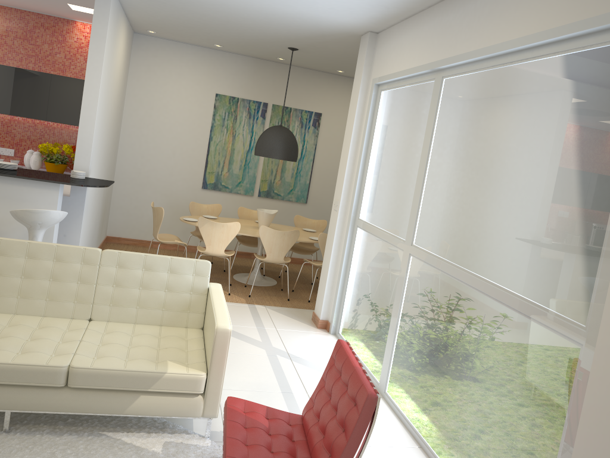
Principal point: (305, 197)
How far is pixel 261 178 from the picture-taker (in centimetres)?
852

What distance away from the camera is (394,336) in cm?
424

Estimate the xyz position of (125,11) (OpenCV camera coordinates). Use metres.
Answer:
(-2.20, -2.29, 6.47)

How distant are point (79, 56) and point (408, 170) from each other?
18.4ft

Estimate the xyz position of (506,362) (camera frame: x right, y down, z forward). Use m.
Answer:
(1.10, 0.90, 2.89)

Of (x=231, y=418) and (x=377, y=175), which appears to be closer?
(x=231, y=418)

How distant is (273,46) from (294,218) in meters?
2.55

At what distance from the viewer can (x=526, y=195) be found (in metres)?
2.92

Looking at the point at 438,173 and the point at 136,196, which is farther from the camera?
the point at 136,196

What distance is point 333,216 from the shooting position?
5.75m

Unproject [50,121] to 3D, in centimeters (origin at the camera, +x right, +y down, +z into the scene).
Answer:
(-357, -107, 741)

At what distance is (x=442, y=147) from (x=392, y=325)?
58.9 inches

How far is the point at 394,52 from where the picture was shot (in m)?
4.95

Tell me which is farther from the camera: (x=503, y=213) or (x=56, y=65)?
(x=56, y=65)

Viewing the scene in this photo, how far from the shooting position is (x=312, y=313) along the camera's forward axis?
245 inches

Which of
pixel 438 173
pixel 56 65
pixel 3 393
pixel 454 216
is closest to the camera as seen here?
pixel 3 393

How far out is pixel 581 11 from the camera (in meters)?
2.61

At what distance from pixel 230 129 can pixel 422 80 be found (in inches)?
176

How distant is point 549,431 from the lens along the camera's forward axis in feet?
8.24

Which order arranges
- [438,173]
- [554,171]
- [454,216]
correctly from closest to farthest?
[554,171], [454,216], [438,173]

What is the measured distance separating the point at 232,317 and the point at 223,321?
2433 mm

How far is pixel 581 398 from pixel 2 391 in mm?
2949

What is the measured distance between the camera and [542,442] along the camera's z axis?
255cm
